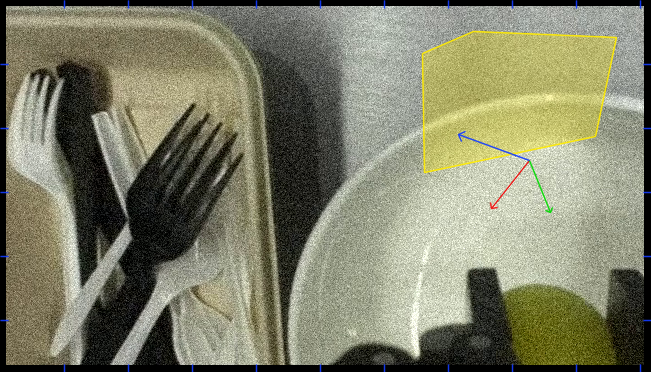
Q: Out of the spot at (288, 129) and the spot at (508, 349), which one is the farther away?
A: The spot at (288, 129).
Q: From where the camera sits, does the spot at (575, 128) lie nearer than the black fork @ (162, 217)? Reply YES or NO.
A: YES.
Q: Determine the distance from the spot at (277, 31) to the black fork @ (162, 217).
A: 8.7 cm.
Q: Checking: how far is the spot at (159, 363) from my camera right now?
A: 31.3 cm.
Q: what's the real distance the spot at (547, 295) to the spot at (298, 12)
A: 15.9 cm.
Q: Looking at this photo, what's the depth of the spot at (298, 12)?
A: 27.1 cm.
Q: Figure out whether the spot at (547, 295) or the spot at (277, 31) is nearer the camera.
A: The spot at (547, 295).
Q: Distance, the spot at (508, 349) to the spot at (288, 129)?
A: 18.0 cm.
